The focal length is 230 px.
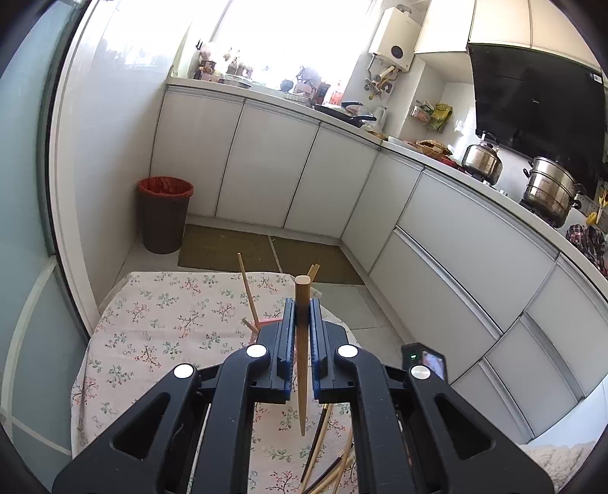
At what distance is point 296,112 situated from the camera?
40.37 inches

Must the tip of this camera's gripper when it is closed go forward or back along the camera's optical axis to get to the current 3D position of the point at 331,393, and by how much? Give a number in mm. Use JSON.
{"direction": "back", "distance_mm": 63}

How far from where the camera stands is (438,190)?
2.863 ft

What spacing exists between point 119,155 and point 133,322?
1.875 ft

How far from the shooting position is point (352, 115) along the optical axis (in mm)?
1235

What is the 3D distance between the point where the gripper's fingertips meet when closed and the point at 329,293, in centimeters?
104.6

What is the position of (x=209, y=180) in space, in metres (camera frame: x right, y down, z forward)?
(-0.488, -0.351, 1.101)

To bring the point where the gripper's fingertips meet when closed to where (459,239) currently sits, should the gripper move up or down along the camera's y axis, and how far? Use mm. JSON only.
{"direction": "up", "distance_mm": 69}

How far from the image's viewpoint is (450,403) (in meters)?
0.05

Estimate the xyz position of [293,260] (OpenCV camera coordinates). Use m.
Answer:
(-0.061, 0.067, 1.287)

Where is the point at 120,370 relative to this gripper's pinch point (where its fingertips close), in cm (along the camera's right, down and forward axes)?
(-32.7, 18.3, 14.6)

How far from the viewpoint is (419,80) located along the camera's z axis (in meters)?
1.26

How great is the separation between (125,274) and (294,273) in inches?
32.29

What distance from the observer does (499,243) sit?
60.1cm

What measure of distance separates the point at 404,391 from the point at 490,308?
0.82 meters

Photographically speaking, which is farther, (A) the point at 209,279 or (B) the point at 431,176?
(B) the point at 431,176

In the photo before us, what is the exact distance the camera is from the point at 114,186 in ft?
1.92

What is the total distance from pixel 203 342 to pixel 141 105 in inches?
33.12

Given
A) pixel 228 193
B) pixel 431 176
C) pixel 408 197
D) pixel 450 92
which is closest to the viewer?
pixel 431 176

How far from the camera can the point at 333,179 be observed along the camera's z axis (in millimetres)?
1299

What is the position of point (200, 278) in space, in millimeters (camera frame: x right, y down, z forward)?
(-262, 76, 549)

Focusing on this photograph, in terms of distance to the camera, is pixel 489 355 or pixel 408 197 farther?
pixel 408 197

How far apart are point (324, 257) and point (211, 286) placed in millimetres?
966

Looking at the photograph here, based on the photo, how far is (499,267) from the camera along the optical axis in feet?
1.94

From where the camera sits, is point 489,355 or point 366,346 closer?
point 489,355

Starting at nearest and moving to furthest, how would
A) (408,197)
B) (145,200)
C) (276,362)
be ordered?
(276,362) → (145,200) → (408,197)

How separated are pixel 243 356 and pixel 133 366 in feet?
1.32
